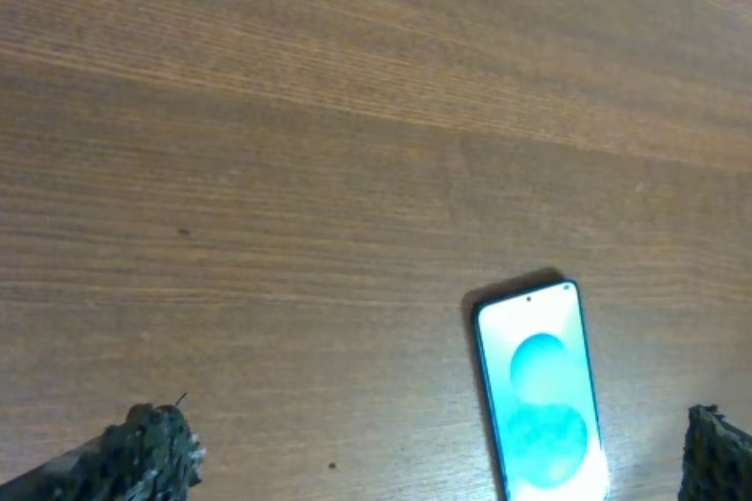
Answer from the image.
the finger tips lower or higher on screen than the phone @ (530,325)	lower
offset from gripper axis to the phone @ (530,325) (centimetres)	5 right, then 11 down
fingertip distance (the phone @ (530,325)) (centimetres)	23
